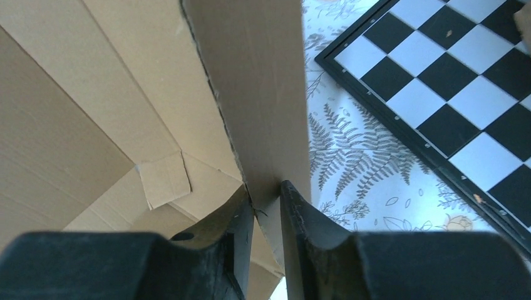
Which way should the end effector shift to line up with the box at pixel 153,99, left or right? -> left
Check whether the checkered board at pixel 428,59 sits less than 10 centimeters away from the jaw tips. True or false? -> false
